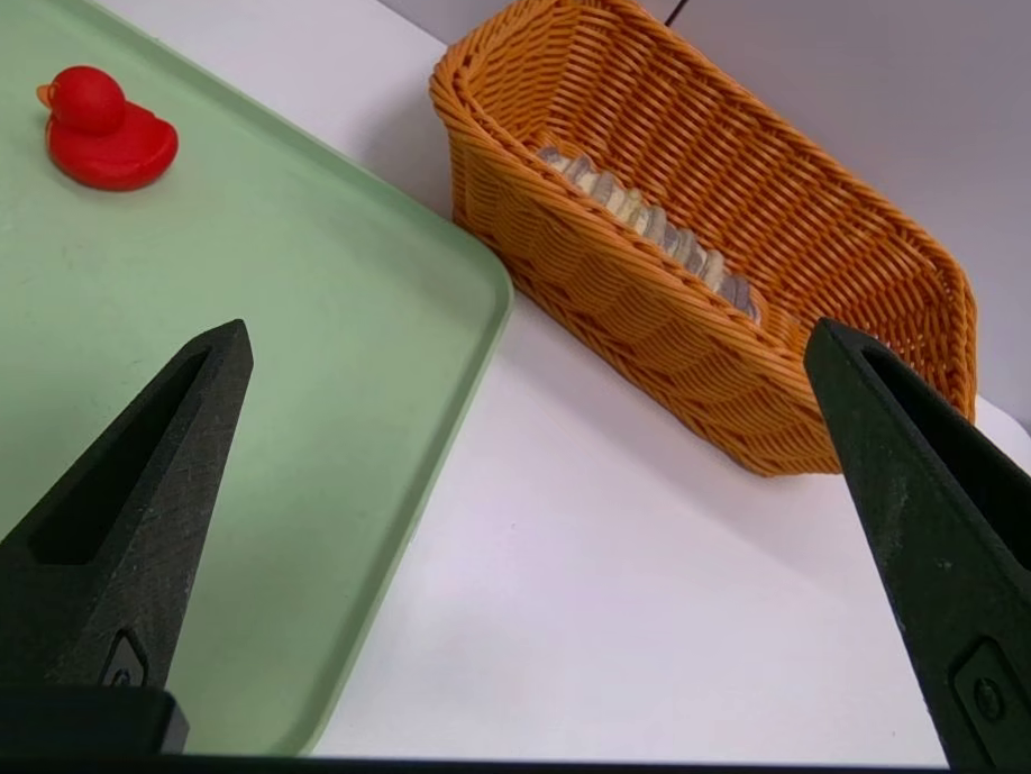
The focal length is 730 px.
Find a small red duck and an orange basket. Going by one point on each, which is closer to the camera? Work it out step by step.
Small red duck: at (110, 143), depth ≈ 29.5 cm
Orange basket: at (569, 75), depth ≈ 43.5 cm
Compare the depths: 29.5 < 43.5
Answer: small red duck
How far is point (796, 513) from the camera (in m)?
0.381
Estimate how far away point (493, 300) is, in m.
0.364
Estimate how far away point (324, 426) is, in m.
0.293
